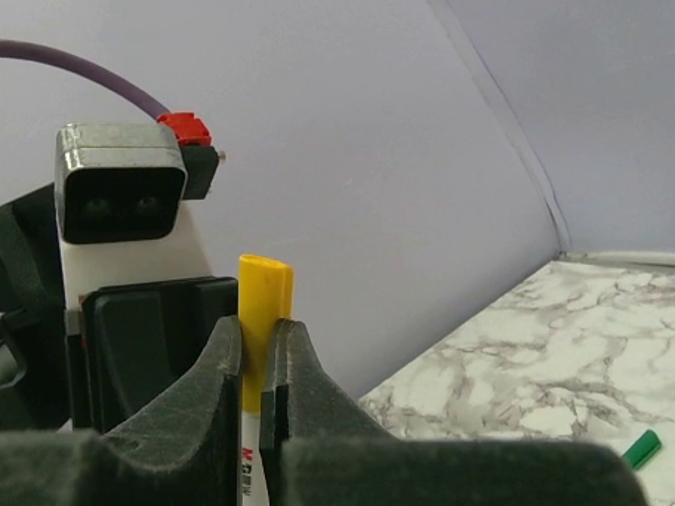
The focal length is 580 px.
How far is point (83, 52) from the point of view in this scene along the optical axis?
67.3 cm

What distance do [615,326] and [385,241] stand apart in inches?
11.96

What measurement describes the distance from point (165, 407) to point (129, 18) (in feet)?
2.344

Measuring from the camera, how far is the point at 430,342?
33.75 inches

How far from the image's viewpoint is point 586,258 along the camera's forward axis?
851 mm

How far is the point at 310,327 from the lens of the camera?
795mm

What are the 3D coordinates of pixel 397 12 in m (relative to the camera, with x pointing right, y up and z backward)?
(0.081, 0.331, -0.812)

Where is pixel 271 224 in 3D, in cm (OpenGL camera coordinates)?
(-8.8, 3.8, -76.6)

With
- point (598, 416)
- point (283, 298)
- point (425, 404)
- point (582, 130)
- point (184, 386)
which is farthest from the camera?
point (582, 130)

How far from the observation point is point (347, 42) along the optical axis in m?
0.788

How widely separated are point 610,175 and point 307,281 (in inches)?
16.09

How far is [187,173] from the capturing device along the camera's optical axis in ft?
0.714

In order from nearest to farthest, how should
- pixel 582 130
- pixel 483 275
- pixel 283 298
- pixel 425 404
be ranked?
1. pixel 283 298
2. pixel 425 404
3. pixel 582 130
4. pixel 483 275

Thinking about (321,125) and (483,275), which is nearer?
(321,125)

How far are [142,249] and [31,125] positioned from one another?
0.542 metres

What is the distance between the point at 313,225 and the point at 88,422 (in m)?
0.588

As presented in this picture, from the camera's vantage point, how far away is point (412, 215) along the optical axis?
834 millimetres

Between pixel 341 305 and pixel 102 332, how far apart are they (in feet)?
2.046

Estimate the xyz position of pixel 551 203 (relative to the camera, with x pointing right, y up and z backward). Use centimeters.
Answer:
(31.5, 7.3, -89.0)

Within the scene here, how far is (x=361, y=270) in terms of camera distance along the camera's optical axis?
81.4cm

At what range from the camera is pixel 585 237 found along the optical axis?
2.855 feet

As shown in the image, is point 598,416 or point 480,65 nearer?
point 598,416

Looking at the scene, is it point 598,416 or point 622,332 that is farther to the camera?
point 622,332
